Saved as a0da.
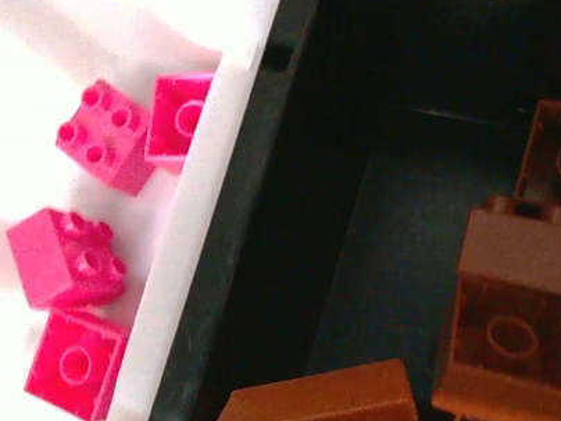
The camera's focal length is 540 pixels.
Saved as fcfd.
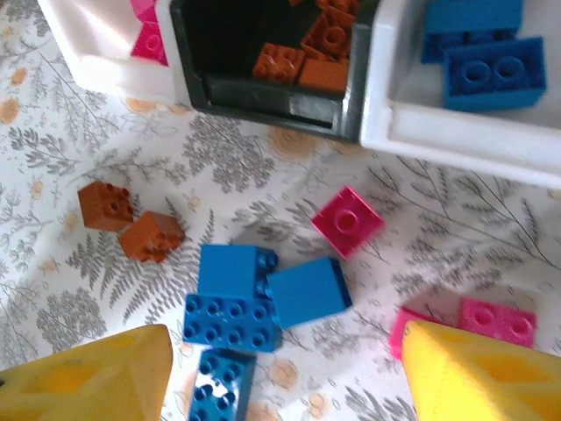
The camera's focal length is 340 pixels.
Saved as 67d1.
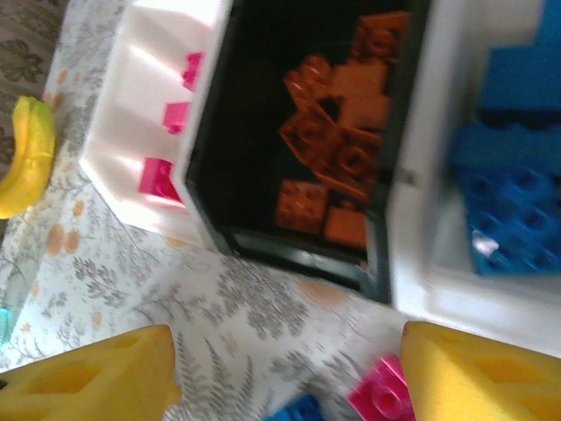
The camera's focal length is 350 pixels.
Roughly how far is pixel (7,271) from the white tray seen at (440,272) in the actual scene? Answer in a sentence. It comes to 21.7 inches.
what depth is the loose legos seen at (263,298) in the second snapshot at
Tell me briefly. Roughly 8.2 inches from the viewpoint.
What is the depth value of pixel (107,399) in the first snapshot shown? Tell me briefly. Maybe 7.3 inches.
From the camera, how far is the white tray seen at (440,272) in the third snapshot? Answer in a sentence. I'd say 6.1 inches.
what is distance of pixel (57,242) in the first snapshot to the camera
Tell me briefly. Roughly 7.6 inches.
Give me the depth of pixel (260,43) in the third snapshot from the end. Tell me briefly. About 5.1 inches from the camera.
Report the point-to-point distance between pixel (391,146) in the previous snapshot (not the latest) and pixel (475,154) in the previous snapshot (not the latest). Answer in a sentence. I'd say 1.6 inches.
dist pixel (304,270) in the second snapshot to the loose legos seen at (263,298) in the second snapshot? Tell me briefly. roughly 1.4 inches
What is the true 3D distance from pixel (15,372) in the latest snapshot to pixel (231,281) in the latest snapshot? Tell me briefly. Roughly 8.0 inches.
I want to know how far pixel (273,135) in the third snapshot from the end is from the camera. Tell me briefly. 4.9 inches, roughly.
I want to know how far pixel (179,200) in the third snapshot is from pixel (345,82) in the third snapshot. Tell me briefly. Close to 6.4 inches.
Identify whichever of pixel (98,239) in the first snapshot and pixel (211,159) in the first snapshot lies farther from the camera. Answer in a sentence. Pixel (98,239) in the first snapshot is more distant.
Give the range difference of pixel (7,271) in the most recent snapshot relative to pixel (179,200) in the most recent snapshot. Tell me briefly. Something like 7.3 inches.
